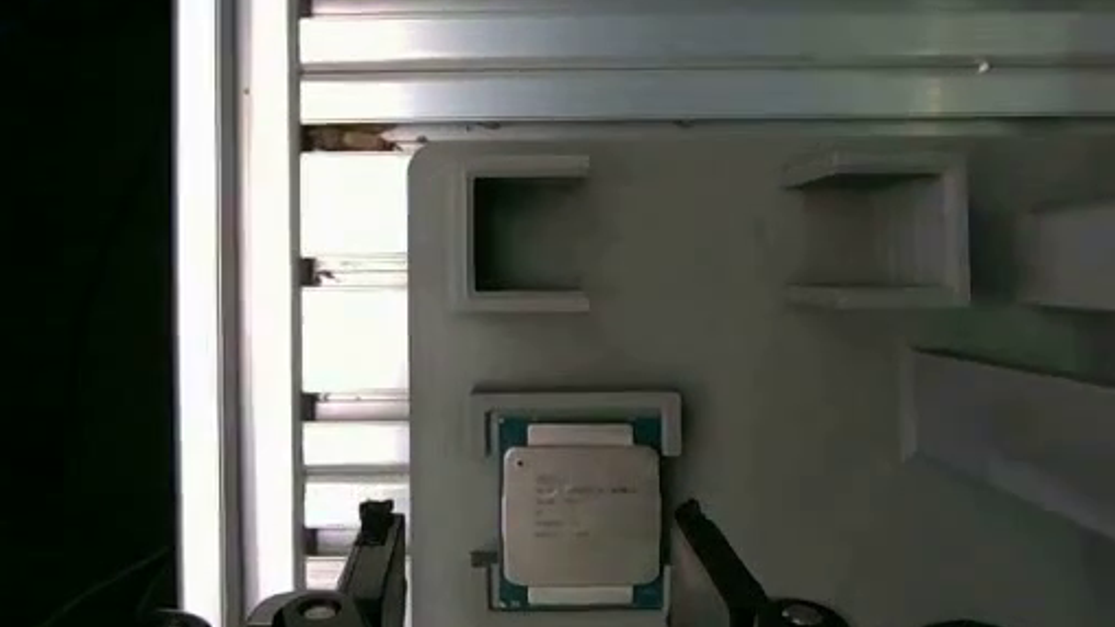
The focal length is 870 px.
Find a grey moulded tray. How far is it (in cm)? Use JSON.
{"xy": [886, 235], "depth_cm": 24.4}
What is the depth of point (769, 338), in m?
0.249
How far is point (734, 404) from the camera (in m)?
0.249
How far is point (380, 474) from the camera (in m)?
0.257
